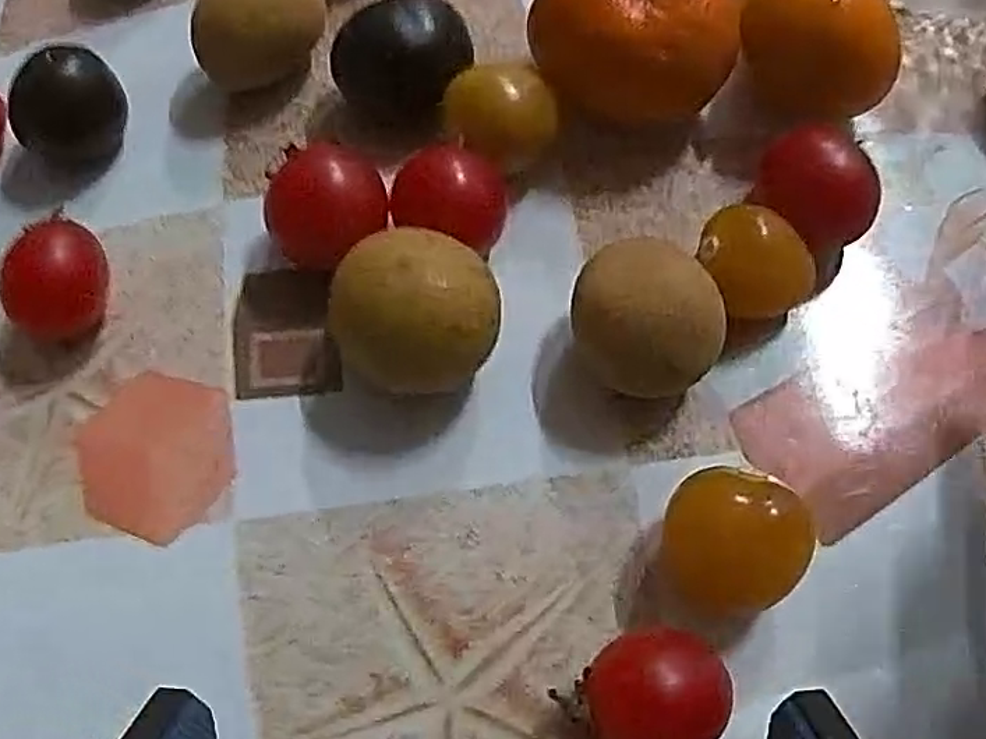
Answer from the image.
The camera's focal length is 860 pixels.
Operator: Which piece, right or left, would the brown fruits land in if the picture were sliced top to bottom at a point between the red cherry tomato located at (657, 697) and the brown fruits? Format: JSON
Robot: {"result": "left"}
Operator: After rotating the image a quarter turn to the left, would the brown fruits sit below or above the red cherry tomato located at (657, 697)? Format: JSON
Robot: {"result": "below"}
